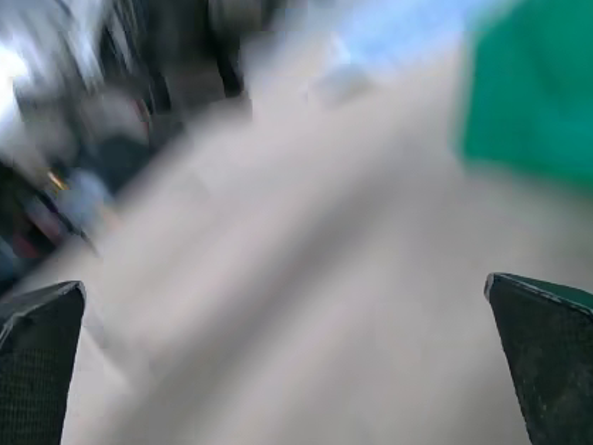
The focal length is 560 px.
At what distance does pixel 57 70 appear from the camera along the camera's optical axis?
24.9cm

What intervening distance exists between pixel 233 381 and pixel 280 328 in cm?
3.3

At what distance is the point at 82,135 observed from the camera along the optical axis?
10.64 inches

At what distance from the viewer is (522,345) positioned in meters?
0.094

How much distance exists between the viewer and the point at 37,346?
0.244 ft

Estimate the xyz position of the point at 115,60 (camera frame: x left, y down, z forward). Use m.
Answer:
(0.079, -0.071, 0.239)

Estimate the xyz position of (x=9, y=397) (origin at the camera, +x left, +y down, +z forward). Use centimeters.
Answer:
(3.6, 2.2, 6.5)

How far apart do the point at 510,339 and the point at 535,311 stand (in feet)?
0.034

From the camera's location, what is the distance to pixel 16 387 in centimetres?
6.7

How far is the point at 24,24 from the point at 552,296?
0.868 feet

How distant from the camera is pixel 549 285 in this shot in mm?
92

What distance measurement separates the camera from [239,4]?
0.201 meters

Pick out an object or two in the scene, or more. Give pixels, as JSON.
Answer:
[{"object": "green bin", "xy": [580, 94]}]

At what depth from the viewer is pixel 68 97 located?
9.96 inches
